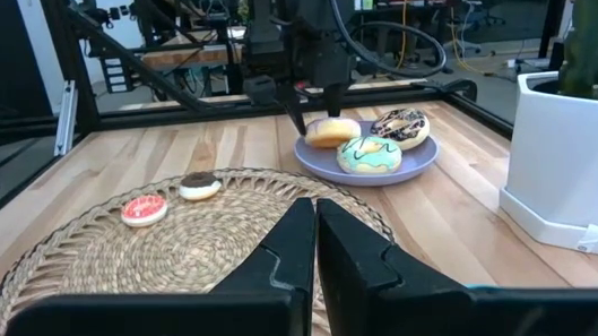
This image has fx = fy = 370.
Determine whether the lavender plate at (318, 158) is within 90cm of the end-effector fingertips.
yep
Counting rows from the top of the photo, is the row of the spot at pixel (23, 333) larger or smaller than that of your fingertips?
larger
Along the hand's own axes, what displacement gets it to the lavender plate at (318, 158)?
right: 3.3cm, down: 12.7cm, forward: 39.0cm
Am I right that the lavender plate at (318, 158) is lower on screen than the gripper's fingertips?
nope
